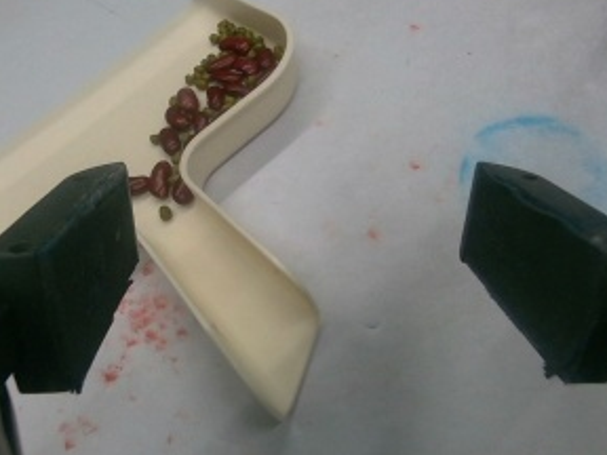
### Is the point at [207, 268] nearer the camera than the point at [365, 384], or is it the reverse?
The point at [365, 384].

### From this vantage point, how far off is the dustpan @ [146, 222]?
About 0.168 m.

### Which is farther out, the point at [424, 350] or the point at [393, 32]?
The point at [393, 32].

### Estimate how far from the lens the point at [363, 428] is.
About 0.118 m.

